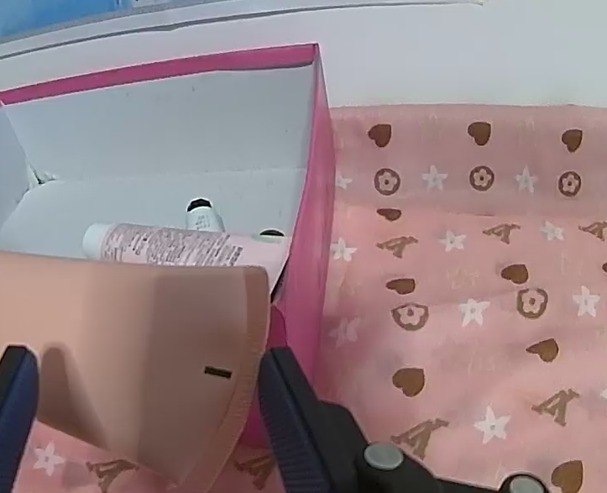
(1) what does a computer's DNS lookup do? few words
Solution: turns domain names into IP addresses
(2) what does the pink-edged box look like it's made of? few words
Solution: cardboard or stiff paperboard
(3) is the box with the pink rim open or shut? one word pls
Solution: open
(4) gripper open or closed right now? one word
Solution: open
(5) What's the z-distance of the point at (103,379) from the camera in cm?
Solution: 12.1
